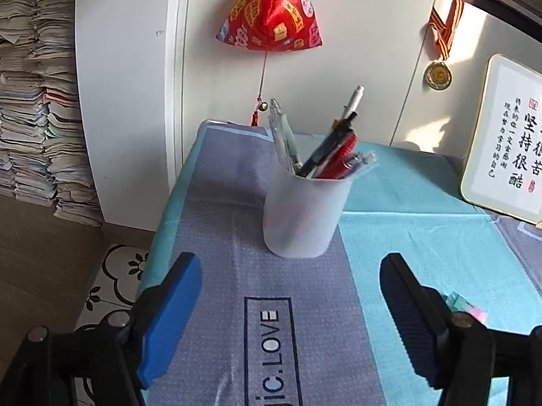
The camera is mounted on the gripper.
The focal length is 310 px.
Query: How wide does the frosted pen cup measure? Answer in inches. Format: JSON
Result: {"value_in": 2.6}
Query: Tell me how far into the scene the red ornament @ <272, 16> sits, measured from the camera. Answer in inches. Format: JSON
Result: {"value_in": 16.6}
